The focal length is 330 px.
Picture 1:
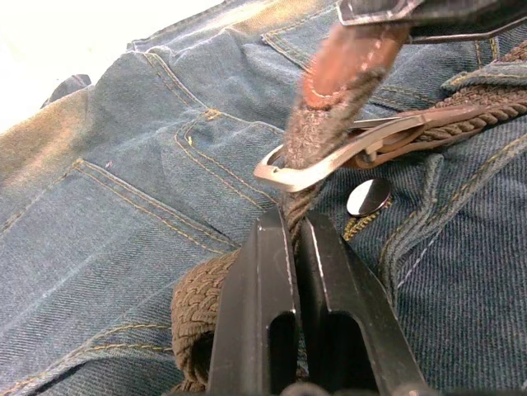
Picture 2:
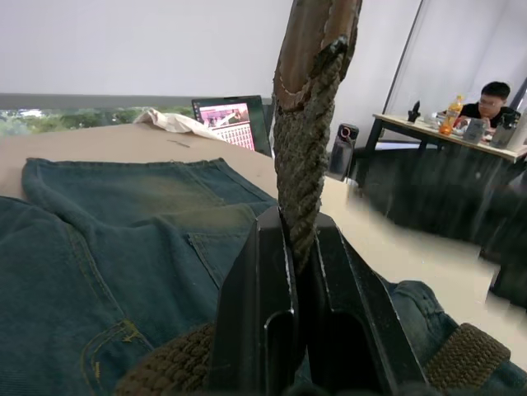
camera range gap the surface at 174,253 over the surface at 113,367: 9.9 cm
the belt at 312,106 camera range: 6.7 cm
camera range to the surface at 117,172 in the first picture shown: 19.4 cm
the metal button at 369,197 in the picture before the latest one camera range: 10.9 cm
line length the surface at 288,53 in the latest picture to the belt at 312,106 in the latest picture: 2.0 cm
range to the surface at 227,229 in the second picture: 34.5 cm
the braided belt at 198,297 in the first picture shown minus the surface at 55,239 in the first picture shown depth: -8.8 cm
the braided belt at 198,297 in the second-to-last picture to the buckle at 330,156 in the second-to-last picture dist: 4.8 cm
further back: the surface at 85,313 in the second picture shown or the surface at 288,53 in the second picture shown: the surface at 85,313 in the second picture shown
